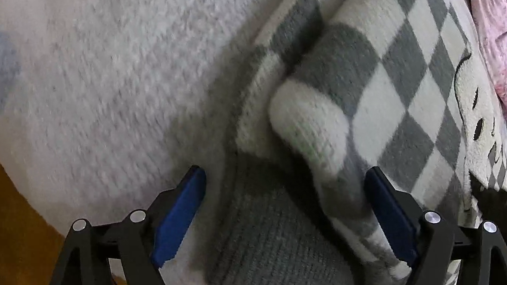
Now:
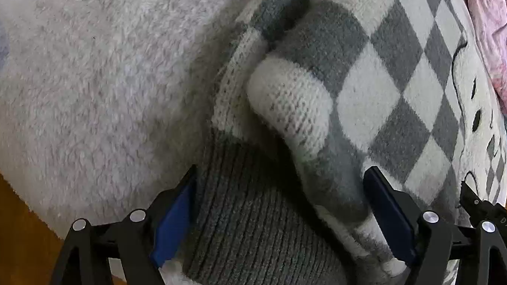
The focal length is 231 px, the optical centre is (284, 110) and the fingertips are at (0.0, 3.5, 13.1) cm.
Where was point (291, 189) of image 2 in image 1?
[308, 203]
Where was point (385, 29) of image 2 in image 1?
[394, 49]
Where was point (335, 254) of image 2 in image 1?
[345, 260]
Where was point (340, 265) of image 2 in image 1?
[349, 270]
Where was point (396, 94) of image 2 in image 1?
[402, 110]
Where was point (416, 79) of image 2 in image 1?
[420, 94]
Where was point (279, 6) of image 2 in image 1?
[296, 29]
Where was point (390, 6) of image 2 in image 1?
[400, 26]
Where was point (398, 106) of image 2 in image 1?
[403, 120]
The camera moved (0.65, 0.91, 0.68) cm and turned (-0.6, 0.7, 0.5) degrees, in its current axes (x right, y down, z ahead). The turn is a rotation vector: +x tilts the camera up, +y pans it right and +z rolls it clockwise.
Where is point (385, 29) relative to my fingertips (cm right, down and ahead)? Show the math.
Same point in image 1: (394, 49)
Lens distortion: too large to triangulate
Depth by eye ≈ 12.1 cm
Right of the camera ≈ 6.0 cm
Down from the camera ≈ -4.8 cm
From the fingertips = (right, down, depth) − fingertips = (6.0, -4.8, 12.1) − (0.0, 3.5, 13.1) = (6.0, -8.3, -1.0) cm
If I closed now, would that point be between the fingertips? no
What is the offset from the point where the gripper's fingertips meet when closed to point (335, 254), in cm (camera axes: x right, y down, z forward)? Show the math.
Same point in image 1: (345, 260)
Lens distortion: too large to triangulate
Depth by eye ≈ 11.6 cm
Right of the camera ≈ 3.1 cm
Down from the camera ≈ 8.6 cm
From the fingertips = (right, down, depth) − fingertips = (3.1, 8.6, 11.6) − (0.0, 3.5, 13.1) = (3.1, 5.1, -1.5) cm
If I closed now, would that point be between the fingertips? no
